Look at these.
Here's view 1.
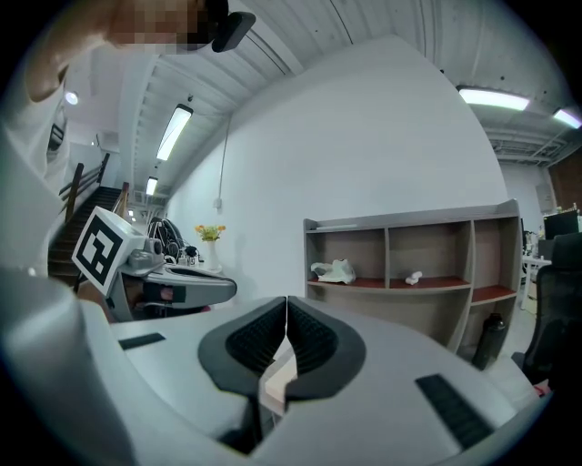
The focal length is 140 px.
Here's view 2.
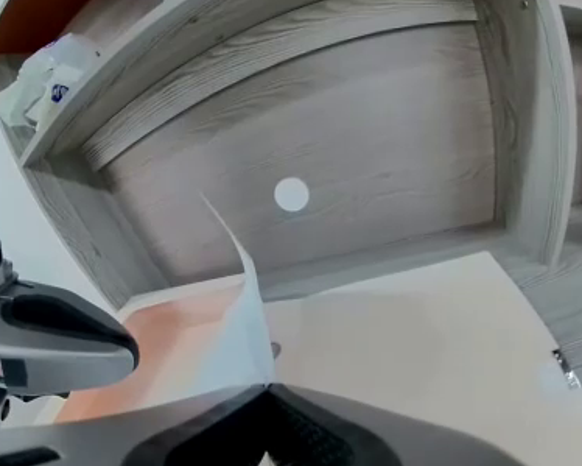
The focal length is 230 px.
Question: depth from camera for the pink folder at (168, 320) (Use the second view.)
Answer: 314 millimeters or so.

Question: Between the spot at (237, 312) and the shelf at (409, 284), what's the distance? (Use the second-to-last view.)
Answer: roughly 567 millimeters

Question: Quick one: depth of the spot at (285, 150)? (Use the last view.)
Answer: About 318 millimeters.

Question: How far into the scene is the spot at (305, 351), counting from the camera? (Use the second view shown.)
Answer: It's roughly 223 millimeters from the lens.

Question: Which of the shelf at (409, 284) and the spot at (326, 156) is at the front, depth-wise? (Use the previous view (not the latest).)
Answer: The shelf at (409, 284) is nearer.

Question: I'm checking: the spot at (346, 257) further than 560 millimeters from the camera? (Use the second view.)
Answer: no

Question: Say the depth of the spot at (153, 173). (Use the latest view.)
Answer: Somewhere near 349 millimeters.

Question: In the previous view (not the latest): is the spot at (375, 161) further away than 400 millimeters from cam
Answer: yes

